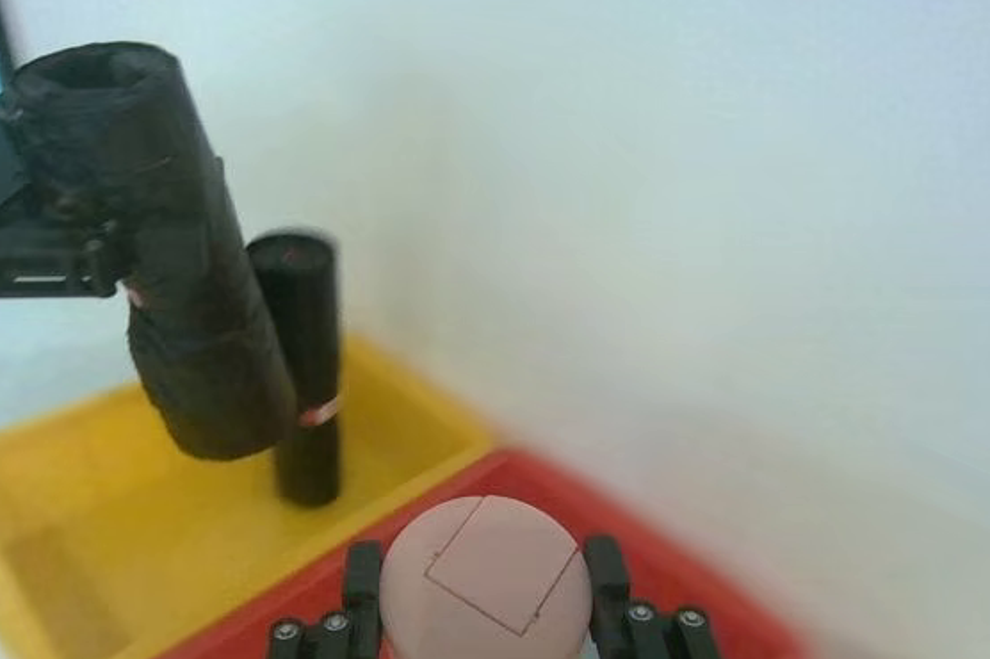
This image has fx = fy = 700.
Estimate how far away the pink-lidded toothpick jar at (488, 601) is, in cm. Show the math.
Actual span ≈ 4.5 cm
Opposite edges: (380, 605), (590, 598)
Apparent span = √((590 - 380)² + (605 - 598)²) = 210 px
Depth = focal length · actual span / apparent span = 700 · 4.5 / 210 = 15.0 cm
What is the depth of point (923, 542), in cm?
25.9
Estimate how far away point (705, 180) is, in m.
0.268
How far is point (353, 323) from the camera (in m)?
0.465
